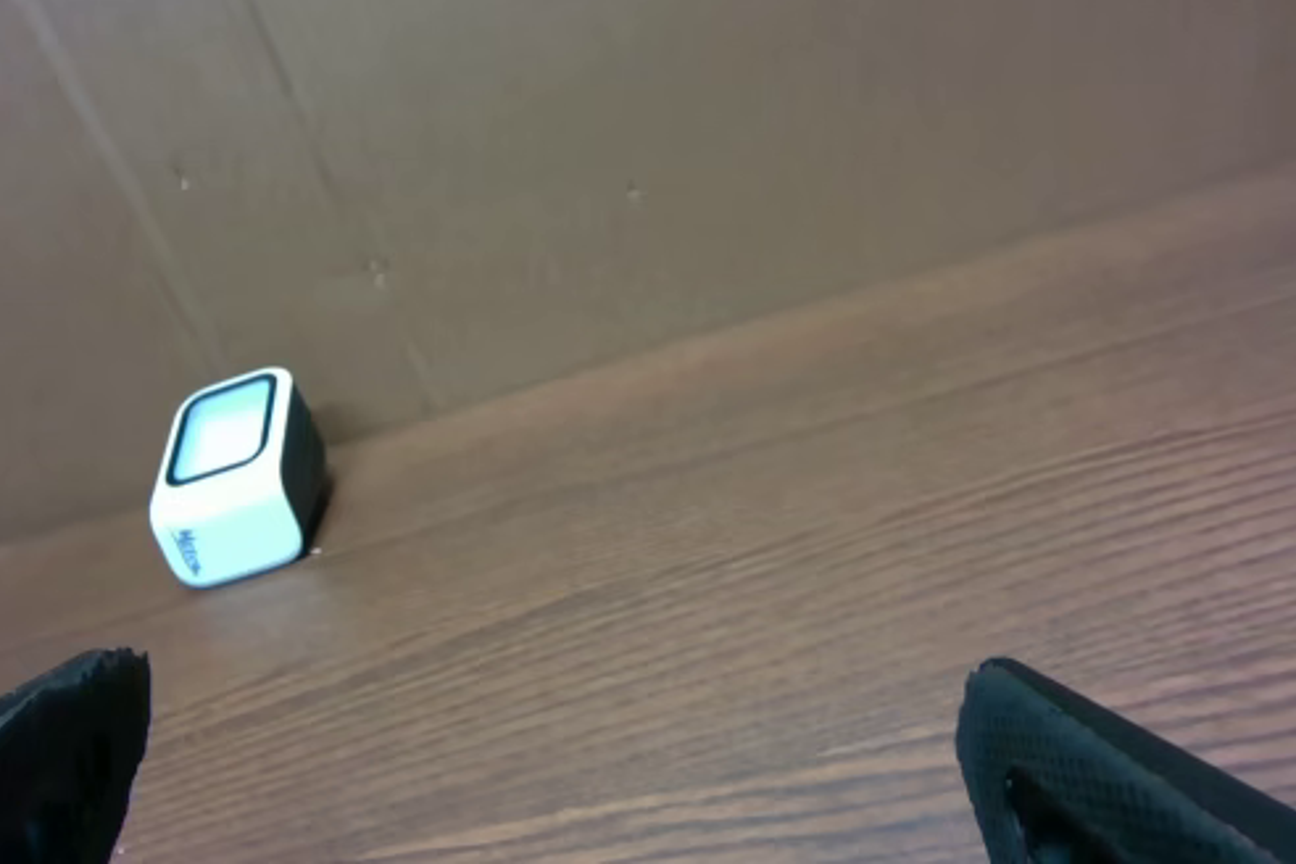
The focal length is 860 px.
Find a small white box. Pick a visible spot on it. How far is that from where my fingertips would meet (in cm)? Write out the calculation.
Where the fingertips would meet: pixel (554, 700), depth ≈ 9.5 cm
Small white box: pixel (238, 499), depth ≈ 50.5 cm
Ahead = object depth - fingertip depth = 50.5 - 9.5 = 41.0 cm
Right of the fingertips ≈ -18.8 cm
Down from the fingertips ≈ 3.2 cm
Total distance = √(ahead² + right² + down²) = √(41.0² + (-18.8)² + 3.2²) = 45.2 cm
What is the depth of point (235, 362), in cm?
64.5
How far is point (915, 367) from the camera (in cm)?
48.9
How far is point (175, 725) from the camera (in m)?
0.42
